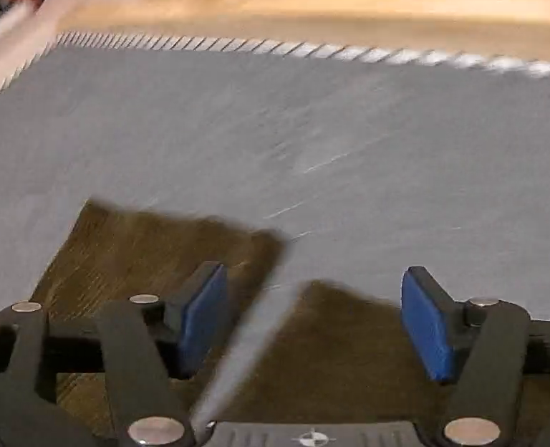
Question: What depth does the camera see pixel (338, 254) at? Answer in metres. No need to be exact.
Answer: ~0.33 metres.

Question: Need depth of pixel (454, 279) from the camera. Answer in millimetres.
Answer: ~281 millimetres.

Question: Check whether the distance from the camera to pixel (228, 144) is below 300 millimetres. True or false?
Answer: False.

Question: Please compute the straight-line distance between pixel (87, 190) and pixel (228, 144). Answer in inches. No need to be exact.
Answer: ~7 inches.

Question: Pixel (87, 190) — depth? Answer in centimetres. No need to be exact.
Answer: ~56 centimetres.

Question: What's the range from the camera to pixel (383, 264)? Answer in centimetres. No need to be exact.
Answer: ~31 centimetres.

